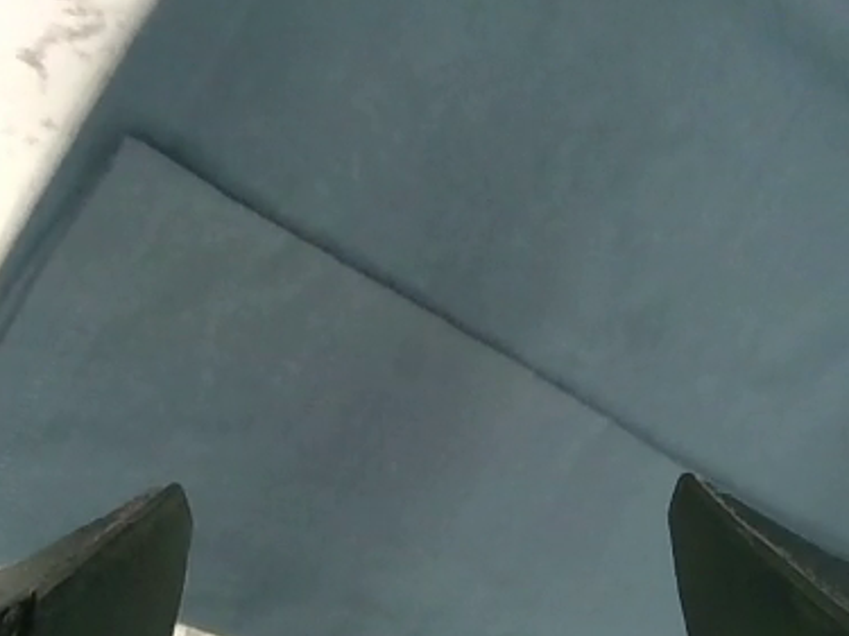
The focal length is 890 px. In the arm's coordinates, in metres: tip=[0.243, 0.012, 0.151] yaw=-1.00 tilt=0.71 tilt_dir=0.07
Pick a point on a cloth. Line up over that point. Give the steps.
Cloth: pixel (596, 173)
Spot straight below the gripper: (257, 338)
Gap right in the picture ≈ 0.120 m
Gap up in the picture ≈ 0.048 m
Picture right, in the arm's axes = (cos(yaw), sin(yaw)) = (cos(-1.00), sin(-1.00)) = (0.540, -0.841)
Picture up, in the arm's axes = (-sin(yaw), cos(yaw)) = (0.841, 0.540)
Move = gap right · picture right + gap up · picture up = 0.120 · (0.540, -0.841) + 0.048 · (0.841, 0.540) = (0.105, -0.075) m
Target = tip + move = (0.243, 0.012) + (0.105, -0.075) = (0.348, -0.063) m
Distance to move = √(0.105² + (-0.075)²) = 0.129 m
Lined up already (within 0.02 m)? 0.129 ≥ 0.02, so no
